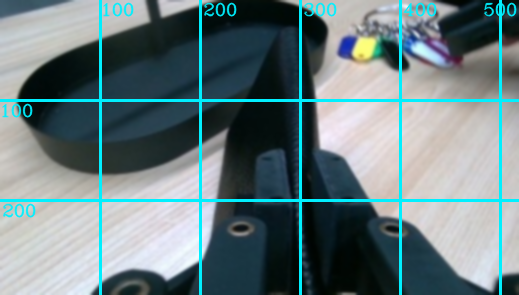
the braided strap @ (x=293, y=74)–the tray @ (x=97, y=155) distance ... 14.0 cm.
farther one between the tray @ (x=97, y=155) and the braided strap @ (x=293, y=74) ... The tray.
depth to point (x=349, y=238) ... 7.7 cm.
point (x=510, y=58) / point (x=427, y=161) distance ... 22.7 cm.
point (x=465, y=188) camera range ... 22.5 cm.
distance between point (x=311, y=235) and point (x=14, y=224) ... 19.9 cm.
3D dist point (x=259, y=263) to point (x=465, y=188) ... 22.0 cm.
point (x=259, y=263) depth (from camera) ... 6.0 cm.
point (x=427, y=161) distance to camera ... 24.5 cm.
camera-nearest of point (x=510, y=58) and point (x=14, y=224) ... Point (x=14, y=224).
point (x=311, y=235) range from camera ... 9.2 cm.
